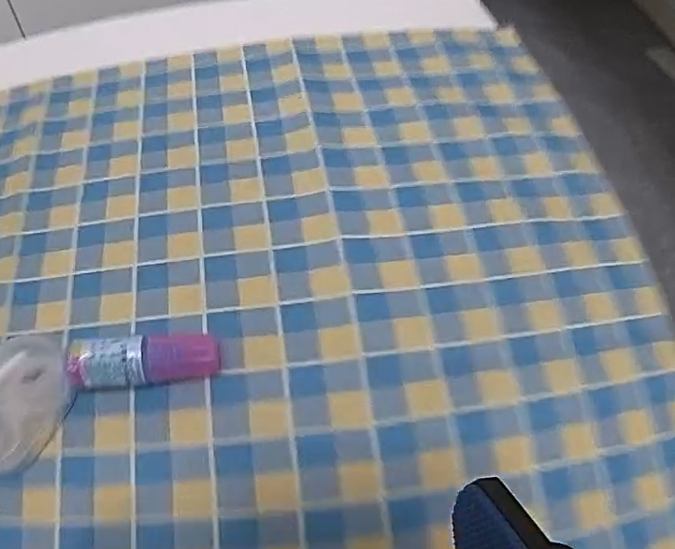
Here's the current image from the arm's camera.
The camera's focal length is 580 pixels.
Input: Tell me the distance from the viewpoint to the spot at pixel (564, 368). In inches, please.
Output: about 8.8 in
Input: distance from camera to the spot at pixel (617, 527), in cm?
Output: about 18.7 cm
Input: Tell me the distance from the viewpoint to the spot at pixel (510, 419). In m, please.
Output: about 0.210 m
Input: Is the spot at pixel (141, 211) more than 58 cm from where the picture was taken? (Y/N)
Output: N
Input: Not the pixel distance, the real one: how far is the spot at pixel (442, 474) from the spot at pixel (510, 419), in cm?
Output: about 3.5 cm
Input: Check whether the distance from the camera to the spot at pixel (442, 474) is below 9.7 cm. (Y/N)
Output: N
